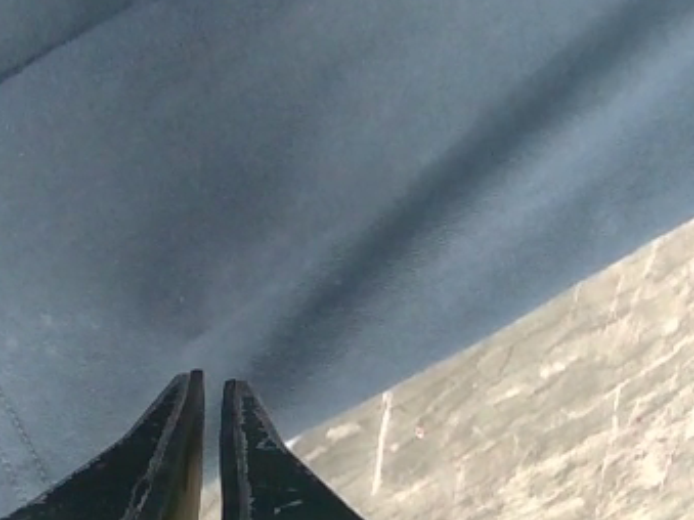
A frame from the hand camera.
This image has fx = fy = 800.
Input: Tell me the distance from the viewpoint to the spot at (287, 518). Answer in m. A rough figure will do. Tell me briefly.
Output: Seen from the camera, the spot at (287, 518) lies at a depth of 0.08 metres.
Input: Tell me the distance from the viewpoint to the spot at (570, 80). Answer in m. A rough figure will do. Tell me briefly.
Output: Seen from the camera, the spot at (570, 80) lies at a depth of 0.17 metres.
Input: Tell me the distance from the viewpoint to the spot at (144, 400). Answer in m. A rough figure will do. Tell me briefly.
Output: Seen from the camera, the spot at (144, 400) lies at a depth of 0.17 metres.
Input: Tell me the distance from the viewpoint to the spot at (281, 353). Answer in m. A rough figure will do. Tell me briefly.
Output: Seen from the camera, the spot at (281, 353) lies at a depth of 0.18 metres.
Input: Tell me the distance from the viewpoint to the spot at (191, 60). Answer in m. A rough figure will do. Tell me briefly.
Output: Seen from the camera, the spot at (191, 60) lies at a depth of 0.14 metres.
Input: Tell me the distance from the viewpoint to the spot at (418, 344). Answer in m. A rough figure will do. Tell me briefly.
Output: Seen from the camera, the spot at (418, 344) lies at a depth of 0.19 metres.
